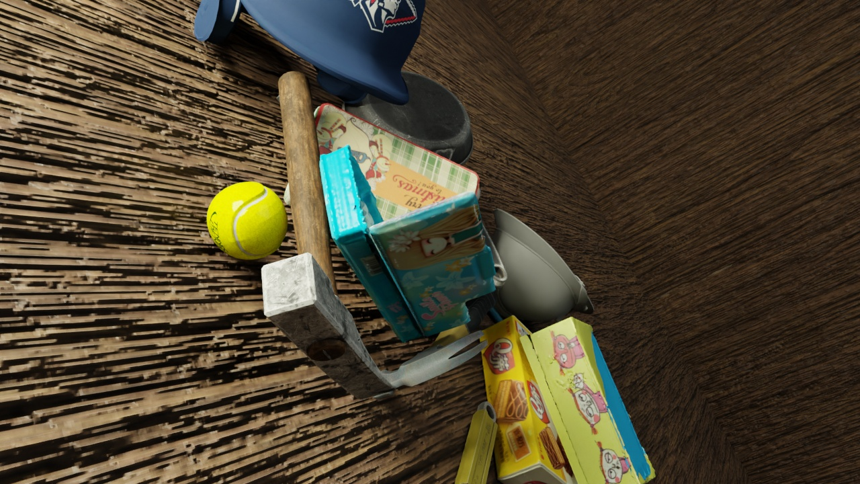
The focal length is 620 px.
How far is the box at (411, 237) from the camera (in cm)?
58.4
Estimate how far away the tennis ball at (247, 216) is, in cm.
52.2
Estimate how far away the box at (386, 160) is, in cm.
67.8
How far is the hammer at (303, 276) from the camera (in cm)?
56.5
